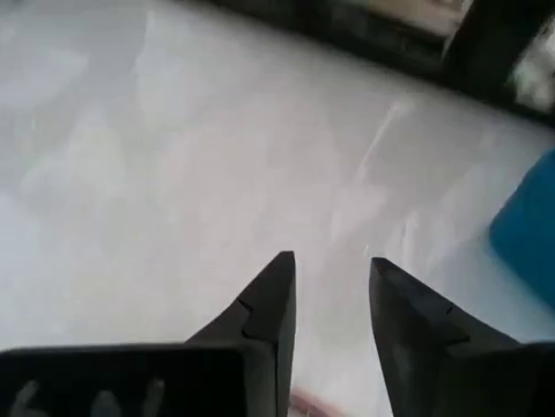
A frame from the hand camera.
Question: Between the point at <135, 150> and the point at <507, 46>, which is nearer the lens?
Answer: the point at <135, 150>

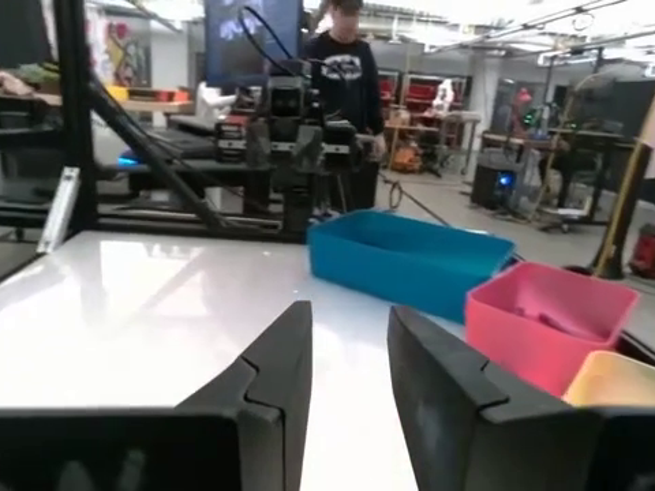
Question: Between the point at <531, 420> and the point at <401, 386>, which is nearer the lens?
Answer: the point at <531, 420>

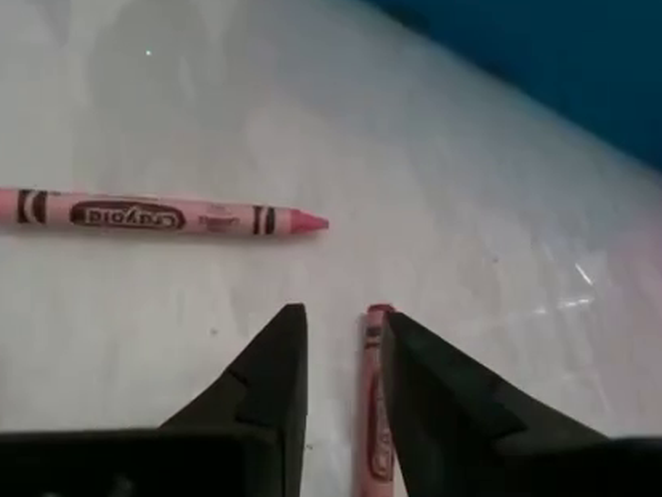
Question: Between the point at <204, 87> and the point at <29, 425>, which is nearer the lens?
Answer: the point at <29, 425>

